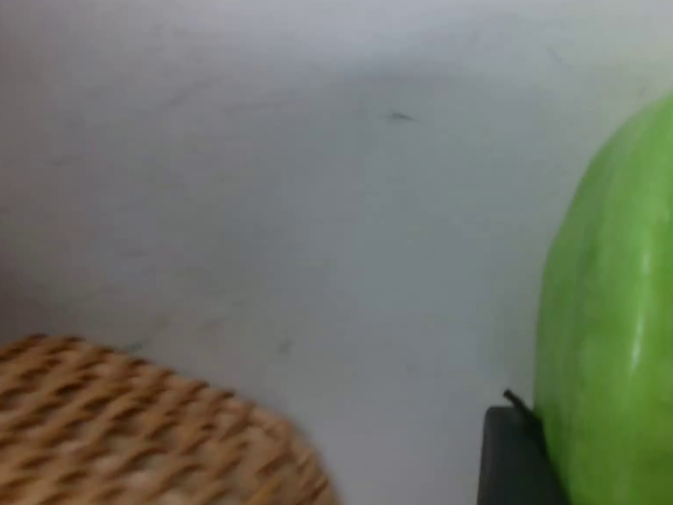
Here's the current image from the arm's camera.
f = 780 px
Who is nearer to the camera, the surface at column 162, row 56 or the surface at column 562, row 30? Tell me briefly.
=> The surface at column 562, row 30, I think.
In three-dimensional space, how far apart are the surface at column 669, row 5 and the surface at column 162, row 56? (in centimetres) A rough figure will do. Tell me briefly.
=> Looks like 10 cm.
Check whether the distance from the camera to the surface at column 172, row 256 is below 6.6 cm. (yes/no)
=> No
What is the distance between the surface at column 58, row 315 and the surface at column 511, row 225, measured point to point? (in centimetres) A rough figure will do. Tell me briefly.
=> That's roughly 10 cm.
